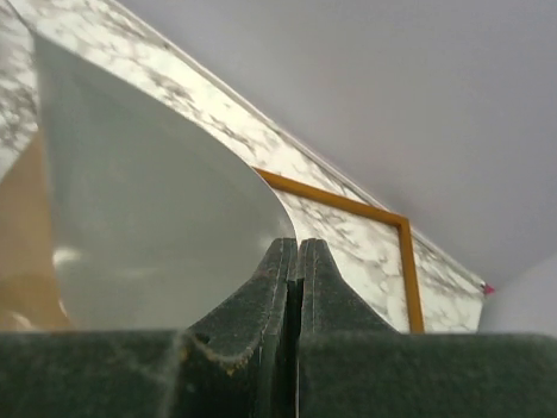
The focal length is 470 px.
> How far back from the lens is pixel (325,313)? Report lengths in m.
About 0.084 metres.
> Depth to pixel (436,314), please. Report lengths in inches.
32.1 inches from the camera.
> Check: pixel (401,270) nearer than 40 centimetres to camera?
no
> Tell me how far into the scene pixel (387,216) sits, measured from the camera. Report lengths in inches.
That's 34.9 inches.
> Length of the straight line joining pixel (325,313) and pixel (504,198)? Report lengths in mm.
About 797 millimetres.
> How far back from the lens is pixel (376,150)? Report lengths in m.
Close to 0.853 metres.
